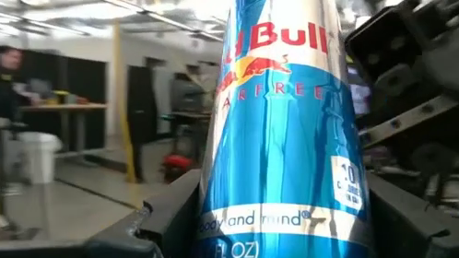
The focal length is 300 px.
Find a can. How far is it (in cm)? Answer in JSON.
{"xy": [285, 233], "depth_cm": 7.1}
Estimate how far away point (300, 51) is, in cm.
9.9
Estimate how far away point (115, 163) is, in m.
4.547
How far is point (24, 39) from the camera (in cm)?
406.0
